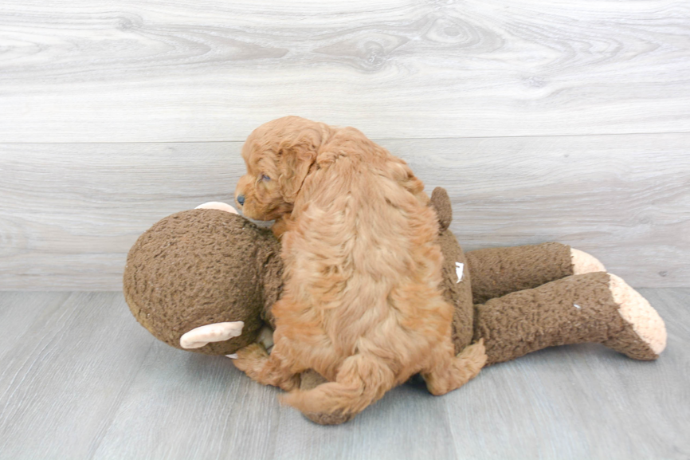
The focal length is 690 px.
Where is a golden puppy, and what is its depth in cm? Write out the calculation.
Pixel: (349, 269)
Endpoints: (303, 119), (385, 391)
Span in pixels = √((385 − 303)² + (391 − 119)²) = 284 px
Physical span ≈ 29.3 cm
Distance = focal length × physical span ÷ span in pixels = 690 × 29.3 ÷ 284 = 71.2 cm
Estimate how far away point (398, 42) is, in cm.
85.7
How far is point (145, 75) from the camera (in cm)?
88.1
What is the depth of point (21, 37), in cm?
88.2
